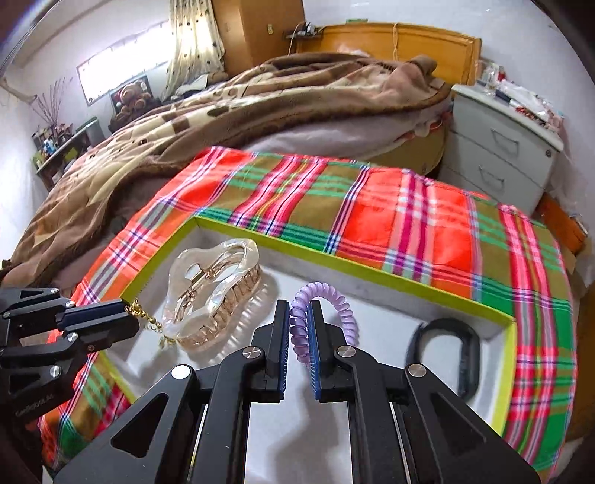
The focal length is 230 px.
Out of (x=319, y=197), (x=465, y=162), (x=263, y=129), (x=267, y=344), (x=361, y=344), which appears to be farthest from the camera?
(x=465, y=162)

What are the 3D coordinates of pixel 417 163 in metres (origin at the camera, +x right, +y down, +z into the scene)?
(0.389, -0.277, 0.624)

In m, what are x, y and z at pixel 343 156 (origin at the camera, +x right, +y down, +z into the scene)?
(0.104, -0.207, 0.470)

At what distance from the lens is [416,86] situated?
0.504 m

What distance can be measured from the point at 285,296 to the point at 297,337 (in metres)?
0.051

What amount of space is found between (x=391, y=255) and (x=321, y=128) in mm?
369

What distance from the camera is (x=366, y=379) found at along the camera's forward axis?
2.57 inches

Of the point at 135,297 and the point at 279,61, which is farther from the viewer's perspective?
the point at 279,61

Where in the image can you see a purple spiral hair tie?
(335,298)

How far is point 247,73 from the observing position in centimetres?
93.5

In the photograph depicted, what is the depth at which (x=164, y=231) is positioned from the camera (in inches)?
9.44

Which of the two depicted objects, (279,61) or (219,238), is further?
(279,61)

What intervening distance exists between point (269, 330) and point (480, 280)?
18.0cm

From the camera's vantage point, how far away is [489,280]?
0.483 feet

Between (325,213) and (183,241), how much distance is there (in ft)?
0.443

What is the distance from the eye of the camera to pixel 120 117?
1300 millimetres

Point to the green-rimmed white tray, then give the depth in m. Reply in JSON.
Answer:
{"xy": [391, 281], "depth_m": 0.136}

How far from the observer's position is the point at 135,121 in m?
1.086

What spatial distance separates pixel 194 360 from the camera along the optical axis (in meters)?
0.141
